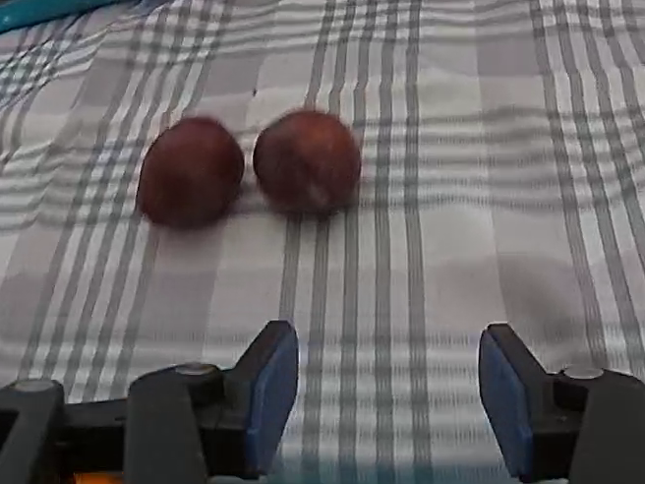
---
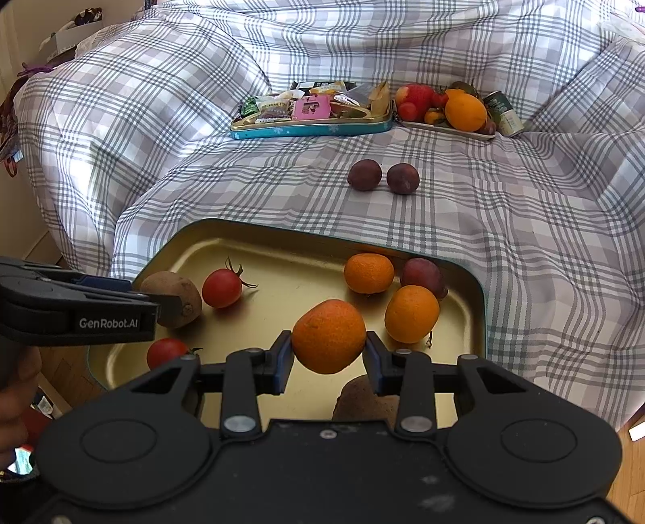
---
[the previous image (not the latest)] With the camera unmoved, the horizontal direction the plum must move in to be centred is right.
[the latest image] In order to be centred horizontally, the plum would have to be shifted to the left.
